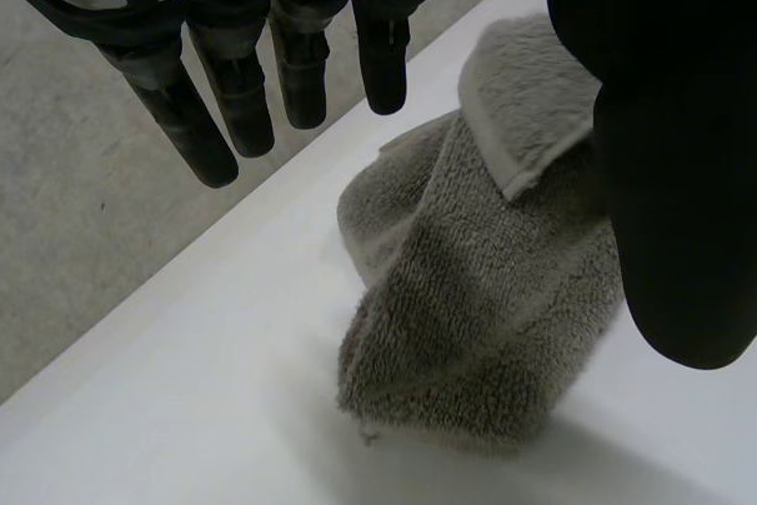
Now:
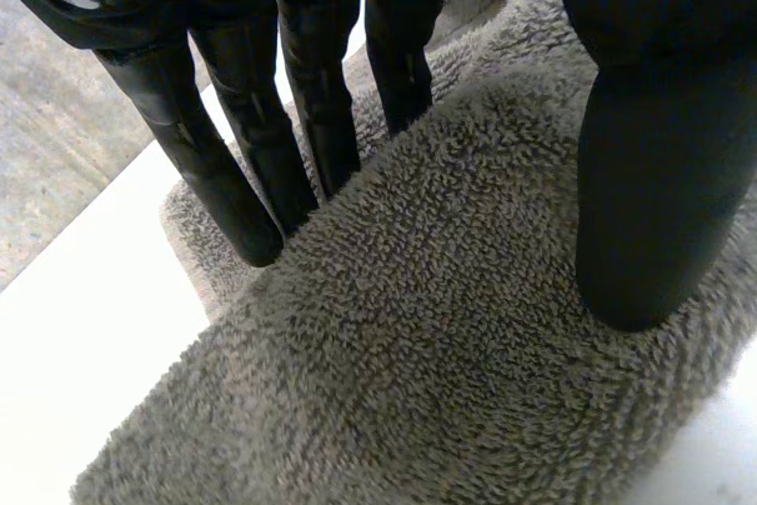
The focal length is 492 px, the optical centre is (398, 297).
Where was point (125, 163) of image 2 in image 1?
[295, 151]
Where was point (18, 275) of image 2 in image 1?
[210, 226]
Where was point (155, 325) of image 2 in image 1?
[324, 264]
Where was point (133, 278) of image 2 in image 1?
[305, 232]
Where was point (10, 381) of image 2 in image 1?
[214, 293]
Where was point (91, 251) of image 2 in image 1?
[270, 212]
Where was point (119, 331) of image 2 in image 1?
[296, 266]
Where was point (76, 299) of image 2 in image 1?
[260, 243]
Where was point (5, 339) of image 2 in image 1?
[207, 266]
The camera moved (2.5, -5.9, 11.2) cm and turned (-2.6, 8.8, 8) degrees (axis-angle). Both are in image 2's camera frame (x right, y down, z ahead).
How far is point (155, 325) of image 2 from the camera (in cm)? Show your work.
In image 1: (324, 264)
Lens distortion: small
Without the rotation = (324, 264) rotated by (2.6, -8.8, -8) degrees = (238, 256)
Parallax in x = 238 - 155 = 83 px
Pixels from centre = 238 - 398 = -160 px
Depth = (focal length × move right - pixels from centre × move ahead) / parallax = (492 × 2.5 - (-160) × 11.2) / 83 = (1230 - (-1792)) / 83 = 3022 / 83 = 36.4 cm
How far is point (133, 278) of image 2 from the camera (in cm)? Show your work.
In image 1: (305, 232)
Lens distortion: small
Without the rotation = (305, 232) rotated by (2.6, -8.8, -8) degrees = (213, 226)
Parallax in x = 213 - 133 = 80 px
Pixels from centre = 213 - 398 = -185 px
Depth = (focal length × move right - pixels from centre × move ahead) / parallax = (492 × 2.5 - (-185) × 11.2) / 80 = (1230 - (-2072)) / 80 = 3302 / 80 = 41.3 cm
